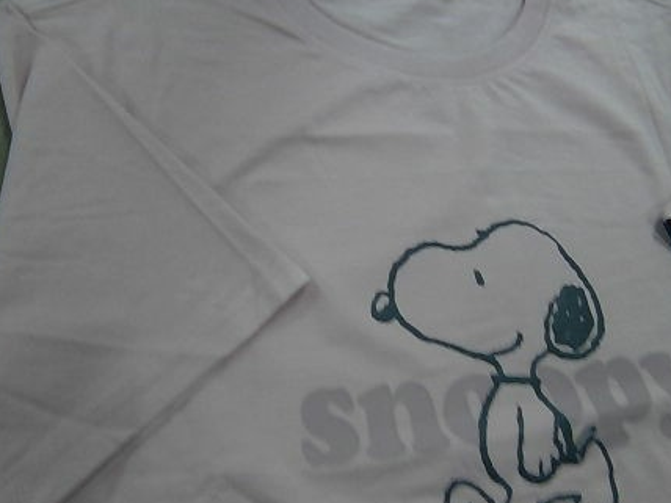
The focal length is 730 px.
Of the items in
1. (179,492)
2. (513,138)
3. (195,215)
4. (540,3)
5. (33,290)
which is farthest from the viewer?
(540,3)

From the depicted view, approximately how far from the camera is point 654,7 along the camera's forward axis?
46.9 centimetres

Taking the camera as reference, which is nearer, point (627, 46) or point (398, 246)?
point (398, 246)

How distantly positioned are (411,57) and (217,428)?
231 mm

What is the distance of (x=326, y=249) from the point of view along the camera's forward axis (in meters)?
0.35

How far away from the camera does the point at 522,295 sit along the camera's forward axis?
36.9cm

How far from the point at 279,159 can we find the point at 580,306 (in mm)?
171

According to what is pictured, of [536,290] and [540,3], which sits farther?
[540,3]

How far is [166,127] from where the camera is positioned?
0.36 metres

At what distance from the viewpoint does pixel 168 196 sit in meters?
0.35

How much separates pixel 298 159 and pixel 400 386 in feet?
0.41

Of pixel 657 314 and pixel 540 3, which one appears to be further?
pixel 540 3

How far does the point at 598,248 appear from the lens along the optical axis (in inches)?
15.37

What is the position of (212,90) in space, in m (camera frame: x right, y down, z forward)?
(-0.063, -0.083, 0.375)

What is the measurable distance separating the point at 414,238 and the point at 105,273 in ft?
0.49

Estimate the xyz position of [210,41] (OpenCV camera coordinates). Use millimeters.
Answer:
(-66, -111, 386)

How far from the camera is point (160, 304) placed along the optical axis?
1.071ft

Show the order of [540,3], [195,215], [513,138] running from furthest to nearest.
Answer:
[540,3]
[513,138]
[195,215]

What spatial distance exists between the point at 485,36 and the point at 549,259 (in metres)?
0.14

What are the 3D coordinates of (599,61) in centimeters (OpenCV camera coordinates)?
(16.0, -11.5, 44.2)

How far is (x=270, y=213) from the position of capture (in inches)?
14.00

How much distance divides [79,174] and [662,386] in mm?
304

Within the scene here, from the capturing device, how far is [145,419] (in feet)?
1.00
